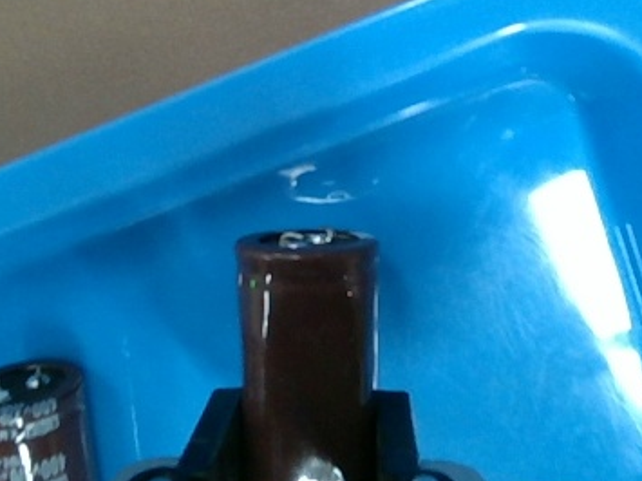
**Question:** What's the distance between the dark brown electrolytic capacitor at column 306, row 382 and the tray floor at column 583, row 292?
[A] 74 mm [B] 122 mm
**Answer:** A

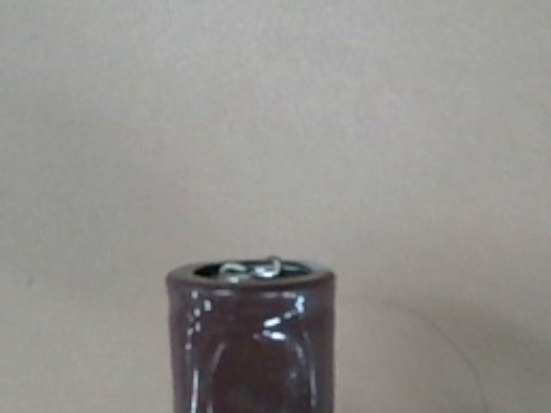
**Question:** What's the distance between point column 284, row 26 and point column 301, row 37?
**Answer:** 7 mm

